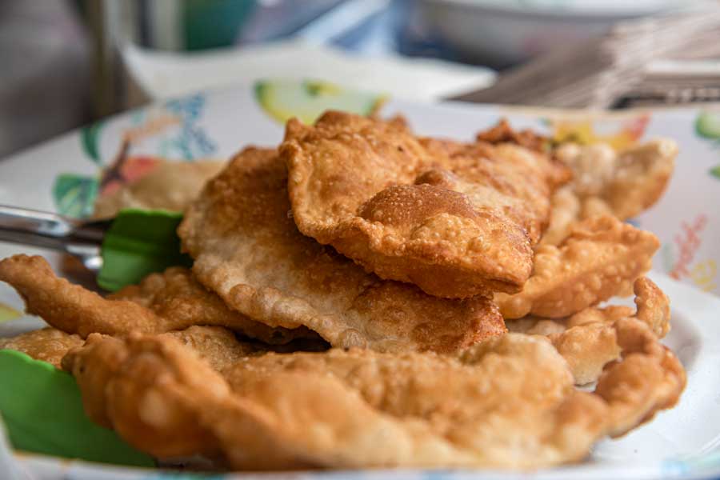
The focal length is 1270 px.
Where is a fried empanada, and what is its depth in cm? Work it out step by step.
Position in the image: (375, 405)
Edges: (87, 400), (678, 395)
Size in pixels = √((678 - 87)² + (400 - 395)²) = 591 px
True size ≈ 15.0 cm
Depth = focal length × true size / size in pixels = 1270 × 15.0 / 591 = 32.2 cm
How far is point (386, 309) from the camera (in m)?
0.38
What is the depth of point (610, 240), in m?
0.42
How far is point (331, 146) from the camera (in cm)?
41.1
